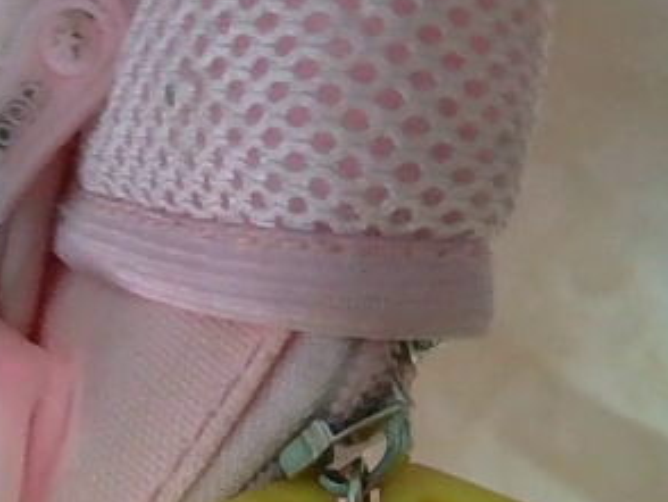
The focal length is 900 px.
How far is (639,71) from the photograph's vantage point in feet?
0.45

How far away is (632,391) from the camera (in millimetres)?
147

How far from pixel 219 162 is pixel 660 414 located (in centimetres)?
9.5

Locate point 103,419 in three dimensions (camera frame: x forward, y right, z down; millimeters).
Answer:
(90, -23, 16)

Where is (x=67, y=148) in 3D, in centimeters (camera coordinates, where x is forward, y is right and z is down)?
(9.8, -2.9, -1.1)

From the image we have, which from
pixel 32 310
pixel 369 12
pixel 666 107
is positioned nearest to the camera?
pixel 369 12

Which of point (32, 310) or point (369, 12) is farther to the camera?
point (32, 310)

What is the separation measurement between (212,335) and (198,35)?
28mm

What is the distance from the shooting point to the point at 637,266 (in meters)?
0.14

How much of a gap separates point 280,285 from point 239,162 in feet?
0.04

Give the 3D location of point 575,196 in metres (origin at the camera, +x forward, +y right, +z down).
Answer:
(0.148, 0.040, -0.009)

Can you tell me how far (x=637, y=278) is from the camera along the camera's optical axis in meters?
0.14

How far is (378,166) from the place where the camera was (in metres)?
0.08

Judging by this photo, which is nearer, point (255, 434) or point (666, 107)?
point (255, 434)

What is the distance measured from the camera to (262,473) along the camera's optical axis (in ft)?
0.28

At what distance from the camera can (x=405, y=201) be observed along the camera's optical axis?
0.08 metres

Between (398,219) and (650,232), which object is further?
(650,232)

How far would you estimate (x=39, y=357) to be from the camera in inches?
3.74

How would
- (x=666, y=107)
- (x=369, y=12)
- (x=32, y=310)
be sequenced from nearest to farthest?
(x=369, y=12), (x=32, y=310), (x=666, y=107)

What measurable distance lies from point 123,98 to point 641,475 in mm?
106

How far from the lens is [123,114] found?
3.48 inches
